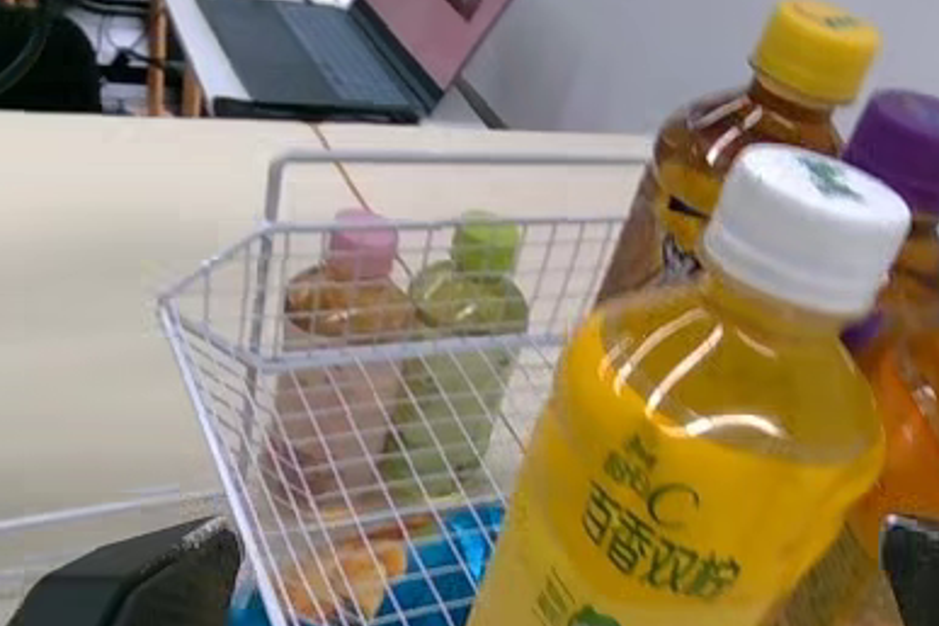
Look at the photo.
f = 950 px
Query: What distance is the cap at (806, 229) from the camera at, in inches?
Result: 6.1 in
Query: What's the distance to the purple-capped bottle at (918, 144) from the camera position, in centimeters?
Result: 22.0 cm
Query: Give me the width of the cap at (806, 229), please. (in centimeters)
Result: 3.1 cm
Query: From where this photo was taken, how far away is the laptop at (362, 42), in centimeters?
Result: 134.5 cm
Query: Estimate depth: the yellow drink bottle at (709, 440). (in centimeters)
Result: 16.6 cm
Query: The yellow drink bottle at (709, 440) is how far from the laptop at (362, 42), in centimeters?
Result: 133.6 cm
